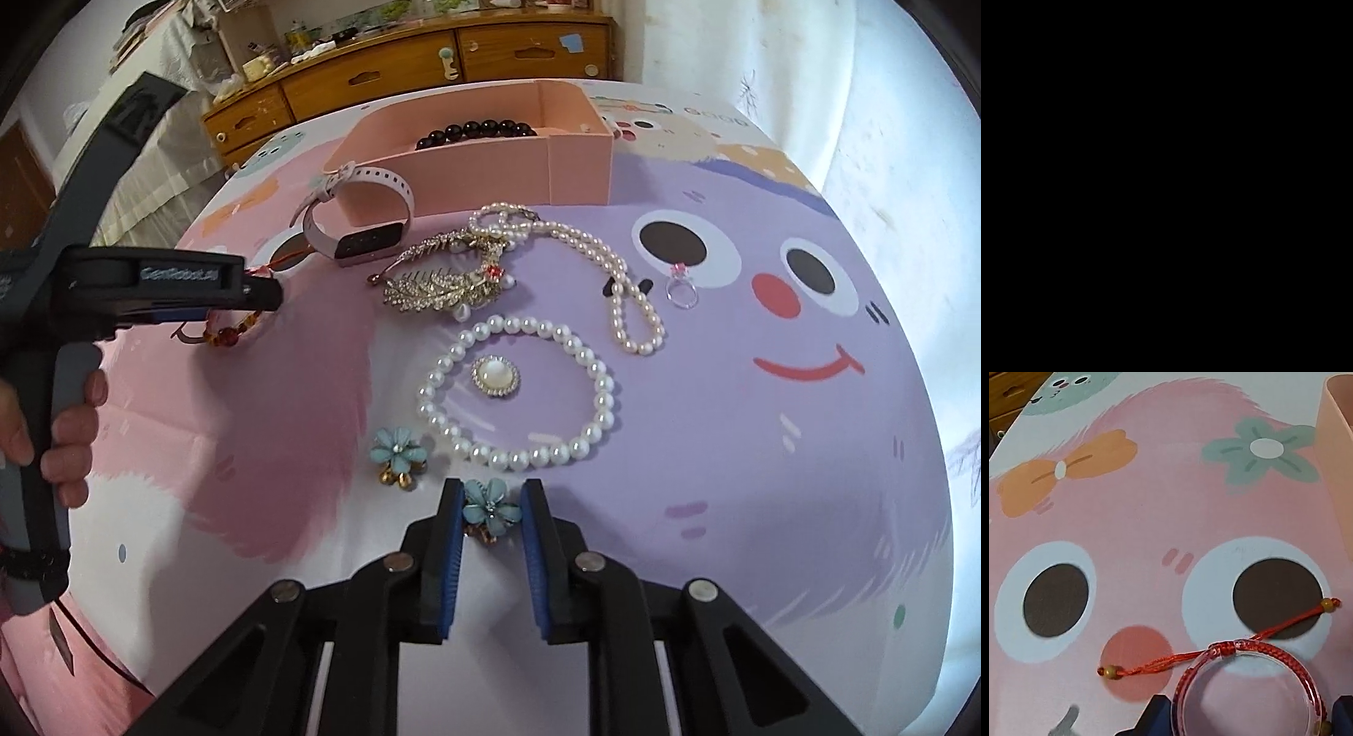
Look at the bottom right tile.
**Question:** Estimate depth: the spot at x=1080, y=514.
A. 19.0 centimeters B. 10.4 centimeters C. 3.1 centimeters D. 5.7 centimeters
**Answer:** A

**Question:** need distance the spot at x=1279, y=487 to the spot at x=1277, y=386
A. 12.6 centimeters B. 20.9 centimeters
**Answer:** A

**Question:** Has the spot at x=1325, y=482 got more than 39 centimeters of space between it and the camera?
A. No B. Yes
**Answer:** A

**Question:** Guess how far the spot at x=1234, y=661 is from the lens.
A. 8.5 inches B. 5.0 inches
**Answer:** B

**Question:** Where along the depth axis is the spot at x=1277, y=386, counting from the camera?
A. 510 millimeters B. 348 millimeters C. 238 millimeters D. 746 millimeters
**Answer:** C

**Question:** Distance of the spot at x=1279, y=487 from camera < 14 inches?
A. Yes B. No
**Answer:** A

